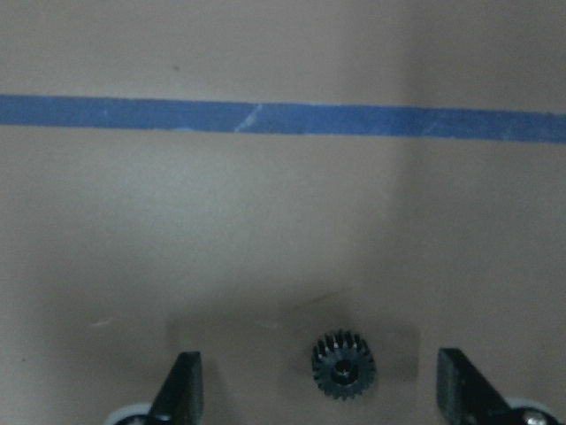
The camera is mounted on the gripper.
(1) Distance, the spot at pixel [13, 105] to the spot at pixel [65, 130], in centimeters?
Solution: 1.9 centimetres.
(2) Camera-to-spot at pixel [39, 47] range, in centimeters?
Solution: 13.4 centimetres.
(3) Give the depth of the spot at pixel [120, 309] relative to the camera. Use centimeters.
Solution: 14.9 centimetres.
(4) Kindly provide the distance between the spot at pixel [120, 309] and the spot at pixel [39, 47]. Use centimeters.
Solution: 9.3 centimetres.
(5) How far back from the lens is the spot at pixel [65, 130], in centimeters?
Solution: 13.9 centimetres.
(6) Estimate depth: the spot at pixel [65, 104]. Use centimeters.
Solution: 13.7 centimetres.
